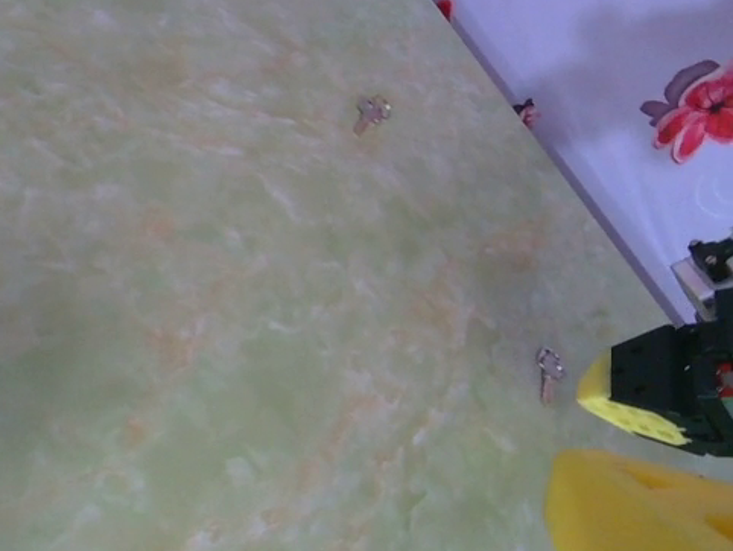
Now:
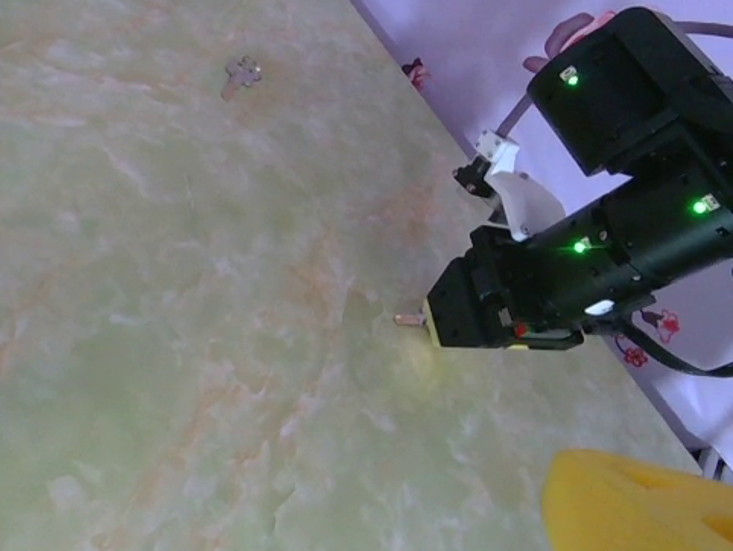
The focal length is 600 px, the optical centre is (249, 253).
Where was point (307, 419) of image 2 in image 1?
[436, 431]
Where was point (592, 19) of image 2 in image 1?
[717, 66]
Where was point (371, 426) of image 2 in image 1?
[493, 445]
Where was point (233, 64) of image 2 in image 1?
[364, 102]
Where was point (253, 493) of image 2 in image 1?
[391, 492]
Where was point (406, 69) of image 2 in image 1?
[518, 108]
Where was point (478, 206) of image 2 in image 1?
[589, 243]
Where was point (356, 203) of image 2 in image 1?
[475, 235]
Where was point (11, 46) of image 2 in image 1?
[183, 83]
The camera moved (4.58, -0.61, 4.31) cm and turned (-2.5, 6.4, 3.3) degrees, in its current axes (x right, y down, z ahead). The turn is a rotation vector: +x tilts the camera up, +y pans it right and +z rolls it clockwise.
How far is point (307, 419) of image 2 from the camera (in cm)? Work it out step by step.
Match in image 1: (436, 431)
Lens distortion: small
Corrected for the turn = (436, 431) rotated by (2.5, -6.4, -3.3) degrees = (372, 390)
Shift in x = 372 - 307 = 65 px
Pixels from centre = 372 - 249 = 123 px
Depth = (focal length × move right - pixels from centre × move ahead) / shift = (600 × 4.58 - 123 × 4.31) / 65 = (2748 - 530.13) / 65 = 2217.87 / 65 = 34.1 cm
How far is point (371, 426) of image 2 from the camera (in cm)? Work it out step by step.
Match in image 1: (493, 445)
Lens distortion: small
Corrected for the turn = (493, 445) rotated by (2.5, -6.4, -3.3) degrees = (425, 398)
Shift in x = 425 - 371 = 54 px
Pixels from centre = 425 - 249 = 176 px
Depth = (focal length × move right - pixels from centre × move ahead) / shift = (600 × 4.58 - 176 × 4.31) / 54 = (2748 - 758.56) / 54 = 1989.44 / 54 = 36.8 cm
